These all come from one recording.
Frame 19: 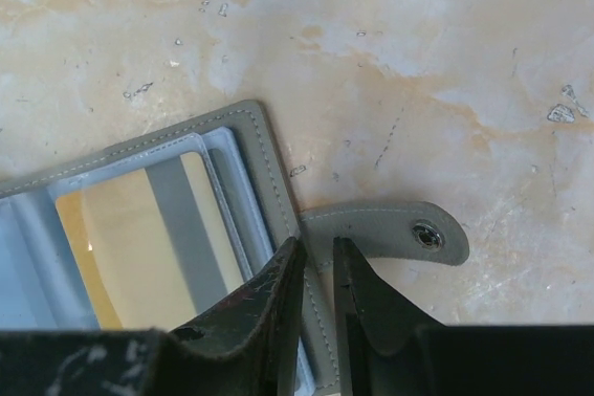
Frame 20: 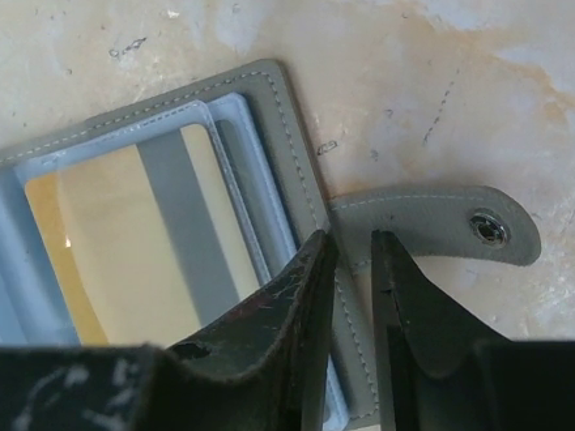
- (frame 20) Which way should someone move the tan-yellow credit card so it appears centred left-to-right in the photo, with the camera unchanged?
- Right.
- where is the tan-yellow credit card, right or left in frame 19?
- Left.
